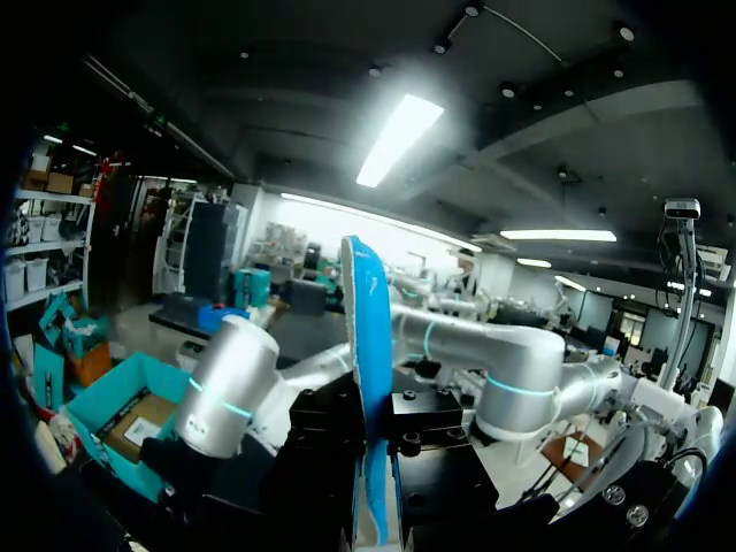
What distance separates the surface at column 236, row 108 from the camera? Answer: 247.5 cm.
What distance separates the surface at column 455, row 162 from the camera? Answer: 251.6 cm.
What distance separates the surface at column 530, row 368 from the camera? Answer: 28.7 cm.
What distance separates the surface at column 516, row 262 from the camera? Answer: 524.4 cm.
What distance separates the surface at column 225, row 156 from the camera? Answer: 346.3 cm.
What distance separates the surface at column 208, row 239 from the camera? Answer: 158.6 cm.
